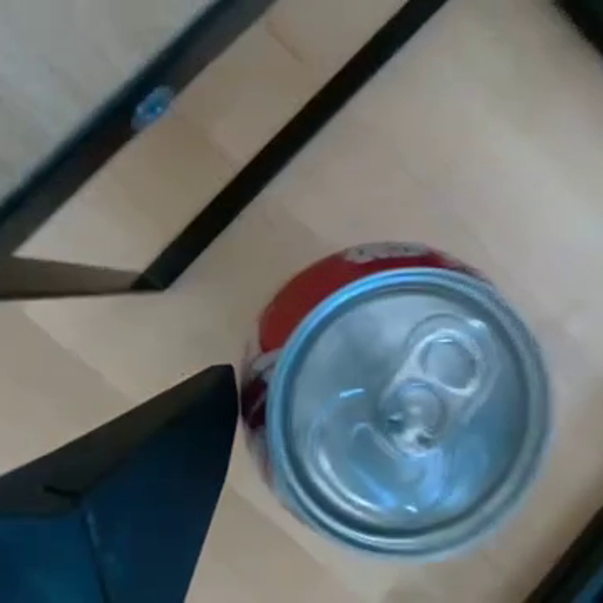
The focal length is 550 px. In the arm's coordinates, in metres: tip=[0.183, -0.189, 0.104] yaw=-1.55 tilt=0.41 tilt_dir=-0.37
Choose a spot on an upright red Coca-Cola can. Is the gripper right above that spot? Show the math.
Upright red Coca-Cola can: at (399, 407)
Spot straight below the gripper: (422, 392)
Gap right in the picture ≈ -0.006 m
Gap up in the picture ≈ -0.002 m
Picture right, in the arm's axes = (cos(yaw), sin(yaw)) = (cos(-1.55), sin(-1.55)) = (0.021, -1.000)
Picture up, in the arm's axes = (-sin(yaw), cos(yaw)) = (1.000, 0.021)
Move = gap right * picture right + gap up * picture up = -0.006 * (0.021, -1.000) + (-0.002) * (1.000, 0.021) = (-0.002, 0.006) m
Target = tip + move = (0.183, -0.189) + (-0.002, 0.006) = (0.181, -0.183) m
Length of the move = sqrt((-0.002)^2 + 0.006^2) = 0.006 m
Lined up (within 0.02 m)? 0.006 < 0.02, so yes
